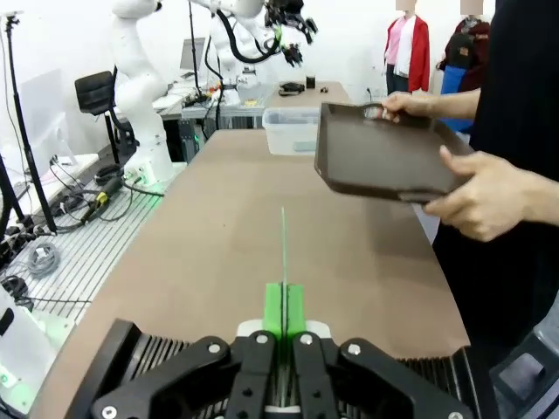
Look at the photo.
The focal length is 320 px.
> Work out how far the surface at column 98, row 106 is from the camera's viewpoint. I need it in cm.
242.7
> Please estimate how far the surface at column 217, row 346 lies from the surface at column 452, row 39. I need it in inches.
95.0
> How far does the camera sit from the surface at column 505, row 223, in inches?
11.6
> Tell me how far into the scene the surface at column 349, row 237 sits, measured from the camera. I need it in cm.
59.3
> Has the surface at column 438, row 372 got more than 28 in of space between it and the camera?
no
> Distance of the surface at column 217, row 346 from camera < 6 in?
yes
